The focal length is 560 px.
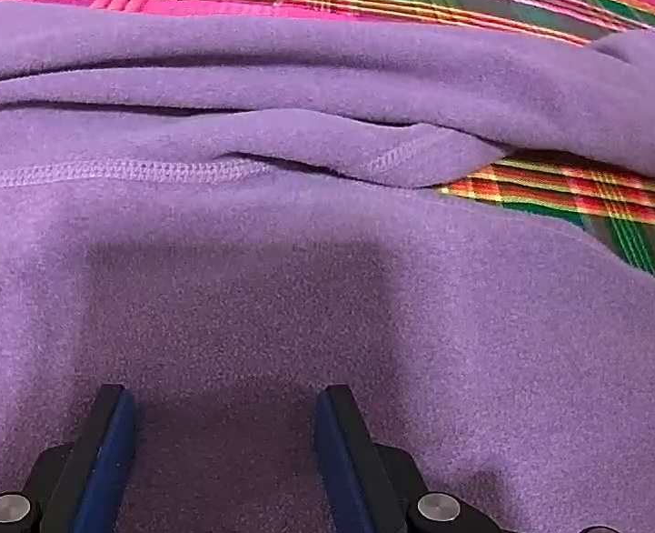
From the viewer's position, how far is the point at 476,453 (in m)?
0.12

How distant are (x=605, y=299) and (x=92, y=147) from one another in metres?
0.16

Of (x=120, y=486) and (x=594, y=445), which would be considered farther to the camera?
(x=594, y=445)

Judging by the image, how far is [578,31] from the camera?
1.044ft

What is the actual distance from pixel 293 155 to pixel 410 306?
0.06 meters

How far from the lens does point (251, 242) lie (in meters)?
0.15

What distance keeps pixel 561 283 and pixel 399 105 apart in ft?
0.26

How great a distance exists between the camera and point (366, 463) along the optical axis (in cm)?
9.0

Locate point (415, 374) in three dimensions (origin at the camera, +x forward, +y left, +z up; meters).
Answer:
(0.134, -0.022, -0.026)

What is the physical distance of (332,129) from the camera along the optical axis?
0.563 feet

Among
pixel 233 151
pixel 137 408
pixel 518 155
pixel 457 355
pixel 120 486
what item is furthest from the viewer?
pixel 518 155

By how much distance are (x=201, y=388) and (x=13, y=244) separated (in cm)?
6.5

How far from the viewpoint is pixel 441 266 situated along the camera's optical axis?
15.3cm

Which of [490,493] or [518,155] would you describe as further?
[518,155]

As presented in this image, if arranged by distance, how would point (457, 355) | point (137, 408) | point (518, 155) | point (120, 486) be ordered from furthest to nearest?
point (518, 155) → point (457, 355) → point (137, 408) → point (120, 486)

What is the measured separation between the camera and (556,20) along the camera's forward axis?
322 mm

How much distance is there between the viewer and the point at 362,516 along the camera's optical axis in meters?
0.08

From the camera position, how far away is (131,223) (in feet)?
0.47

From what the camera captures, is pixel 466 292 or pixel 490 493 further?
pixel 466 292

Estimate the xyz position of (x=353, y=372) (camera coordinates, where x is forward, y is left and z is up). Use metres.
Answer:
(0.132, -0.007, -0.025)

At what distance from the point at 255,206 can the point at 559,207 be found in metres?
0.12

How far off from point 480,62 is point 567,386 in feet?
0.38

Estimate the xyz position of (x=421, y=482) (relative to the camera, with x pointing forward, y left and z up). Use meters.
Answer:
(0.089, -0.017, -0.036)
